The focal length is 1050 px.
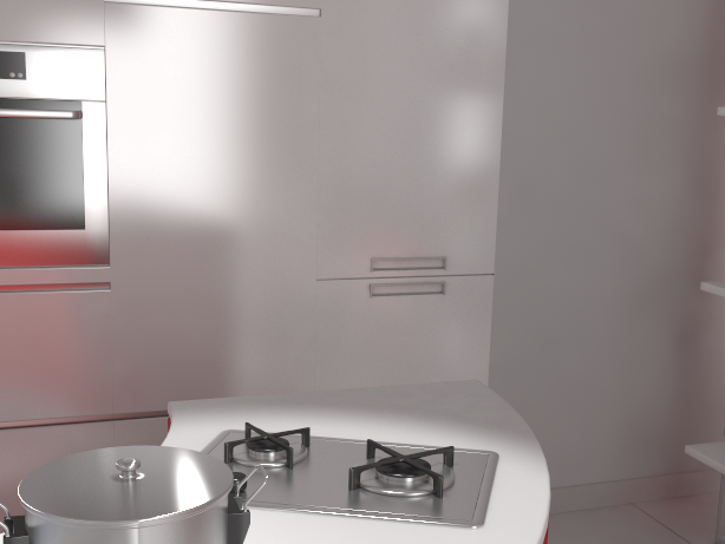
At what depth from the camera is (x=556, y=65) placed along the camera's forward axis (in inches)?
132

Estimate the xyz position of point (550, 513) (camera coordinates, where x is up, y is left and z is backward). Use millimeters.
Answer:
(-851, -661, -3616)

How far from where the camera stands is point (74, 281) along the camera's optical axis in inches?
118

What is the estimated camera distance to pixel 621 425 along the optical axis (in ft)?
12.0

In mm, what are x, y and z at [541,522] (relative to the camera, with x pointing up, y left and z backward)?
(-338, -241, -1389)

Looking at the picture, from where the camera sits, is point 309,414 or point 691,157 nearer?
point 309,414

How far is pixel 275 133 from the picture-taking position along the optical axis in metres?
3.10

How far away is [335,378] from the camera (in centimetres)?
329

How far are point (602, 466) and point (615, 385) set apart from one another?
30 centimetres

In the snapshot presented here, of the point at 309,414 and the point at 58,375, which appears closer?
the point at 309,414

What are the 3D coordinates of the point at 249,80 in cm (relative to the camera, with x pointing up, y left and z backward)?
(54, 32, -304)

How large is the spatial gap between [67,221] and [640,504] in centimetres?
220

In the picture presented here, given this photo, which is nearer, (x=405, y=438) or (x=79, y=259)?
(x=405, y=438)

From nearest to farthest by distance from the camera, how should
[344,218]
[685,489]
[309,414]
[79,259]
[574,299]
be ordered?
[309,414] → [79,259] → [344,218] → [574,299] → [685,489]

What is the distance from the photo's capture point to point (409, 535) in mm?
1344

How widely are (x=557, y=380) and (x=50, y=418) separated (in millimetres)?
1636

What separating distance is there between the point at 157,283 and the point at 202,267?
135 millimetres

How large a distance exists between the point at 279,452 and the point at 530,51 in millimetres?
2073

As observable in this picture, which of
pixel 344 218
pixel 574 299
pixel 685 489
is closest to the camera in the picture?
pixel 344 218

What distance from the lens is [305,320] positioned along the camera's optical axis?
3.22 metres

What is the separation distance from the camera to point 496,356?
3.46 meters

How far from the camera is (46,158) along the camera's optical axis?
115 inches

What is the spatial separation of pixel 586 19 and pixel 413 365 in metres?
1.24
